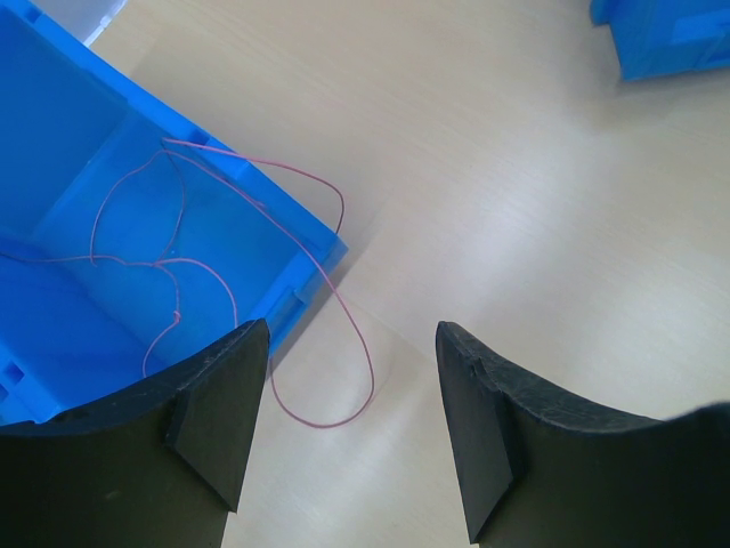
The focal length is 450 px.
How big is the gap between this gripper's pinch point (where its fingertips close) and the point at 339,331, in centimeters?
14.9

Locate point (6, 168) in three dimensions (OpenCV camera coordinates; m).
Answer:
(-0.247, -0.076, 0.301)

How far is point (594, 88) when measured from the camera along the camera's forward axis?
0.299 metres

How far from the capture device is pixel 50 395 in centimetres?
20.0

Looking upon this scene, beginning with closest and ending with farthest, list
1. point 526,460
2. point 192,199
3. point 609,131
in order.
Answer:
point 526,460, point 609,131, point 192,199

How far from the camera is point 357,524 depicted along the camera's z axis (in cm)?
27.3

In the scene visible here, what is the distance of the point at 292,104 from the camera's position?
0.334 m

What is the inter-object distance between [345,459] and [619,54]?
32.0cm

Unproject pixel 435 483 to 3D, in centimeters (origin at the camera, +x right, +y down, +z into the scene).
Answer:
(4.1, 12.3, 27.0)

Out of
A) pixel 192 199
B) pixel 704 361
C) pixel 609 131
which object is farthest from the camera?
pixel 192 199

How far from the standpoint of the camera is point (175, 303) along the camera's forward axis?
0.317 metres

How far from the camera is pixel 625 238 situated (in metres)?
0.278

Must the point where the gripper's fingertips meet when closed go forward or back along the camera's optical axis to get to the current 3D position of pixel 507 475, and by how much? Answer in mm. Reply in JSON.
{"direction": "back", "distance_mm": 74}

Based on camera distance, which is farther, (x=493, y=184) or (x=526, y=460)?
(x=493, y=184)

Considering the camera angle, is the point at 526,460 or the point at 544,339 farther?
the point at 544,339

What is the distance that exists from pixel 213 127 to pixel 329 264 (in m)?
0.163

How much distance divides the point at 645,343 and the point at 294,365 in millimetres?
218

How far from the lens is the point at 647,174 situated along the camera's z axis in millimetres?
283

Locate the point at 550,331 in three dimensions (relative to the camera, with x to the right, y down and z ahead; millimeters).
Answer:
(113, 32, 276)

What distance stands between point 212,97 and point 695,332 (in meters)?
0.370

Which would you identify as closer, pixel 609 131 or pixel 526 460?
pixel 526 460

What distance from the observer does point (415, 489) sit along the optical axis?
0.891ft

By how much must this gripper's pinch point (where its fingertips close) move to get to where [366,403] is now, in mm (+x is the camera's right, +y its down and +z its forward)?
(5, 62, 136)

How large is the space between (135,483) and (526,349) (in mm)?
248

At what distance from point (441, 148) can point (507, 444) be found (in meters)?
0.263

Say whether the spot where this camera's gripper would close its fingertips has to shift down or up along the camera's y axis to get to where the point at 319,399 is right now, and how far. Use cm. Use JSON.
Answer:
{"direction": "down", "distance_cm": 6.1}

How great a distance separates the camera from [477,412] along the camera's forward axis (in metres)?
0.097
